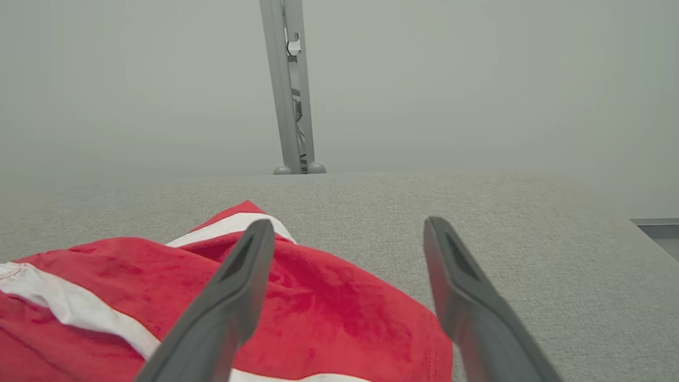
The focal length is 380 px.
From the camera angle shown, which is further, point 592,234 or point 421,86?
point 421,86

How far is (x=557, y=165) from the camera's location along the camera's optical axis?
80.7 centimetres

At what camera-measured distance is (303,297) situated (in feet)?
0.89

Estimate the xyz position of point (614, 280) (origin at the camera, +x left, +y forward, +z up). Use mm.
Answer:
(-234, 312, -77)

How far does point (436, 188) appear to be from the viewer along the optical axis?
1.503ft

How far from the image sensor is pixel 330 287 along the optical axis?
25.9cm

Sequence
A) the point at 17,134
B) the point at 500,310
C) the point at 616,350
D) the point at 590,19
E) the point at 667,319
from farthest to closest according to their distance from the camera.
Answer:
the point at 17,134 > the point at 590,19 > the point at 667,319 > the point at 616,350 > the point at 500,310

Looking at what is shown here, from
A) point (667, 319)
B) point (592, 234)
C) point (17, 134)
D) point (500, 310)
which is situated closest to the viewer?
point (500, 310)

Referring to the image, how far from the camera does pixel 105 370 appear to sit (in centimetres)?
20.5

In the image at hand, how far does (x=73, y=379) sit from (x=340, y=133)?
0.65m

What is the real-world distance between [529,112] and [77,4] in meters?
0.87

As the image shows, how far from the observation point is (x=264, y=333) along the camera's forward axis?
25.0 centimetres

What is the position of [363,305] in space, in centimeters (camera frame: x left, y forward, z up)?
(-1.5, 24.2, -7.5)

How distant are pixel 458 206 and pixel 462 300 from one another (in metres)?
0.35

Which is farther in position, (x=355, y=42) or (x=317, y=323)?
(x=355, y=42)

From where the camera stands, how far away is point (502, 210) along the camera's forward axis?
0.41 meters

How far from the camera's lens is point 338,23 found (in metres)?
0.68

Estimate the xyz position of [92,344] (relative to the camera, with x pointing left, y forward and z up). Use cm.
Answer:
(14.3, 21.3, -8.8)

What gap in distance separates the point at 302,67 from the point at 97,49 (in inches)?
14.92

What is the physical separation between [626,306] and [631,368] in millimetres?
63

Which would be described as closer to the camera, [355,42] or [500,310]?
[500,310]

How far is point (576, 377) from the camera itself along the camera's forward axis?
23.7 centimetres

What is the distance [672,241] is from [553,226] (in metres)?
0.76
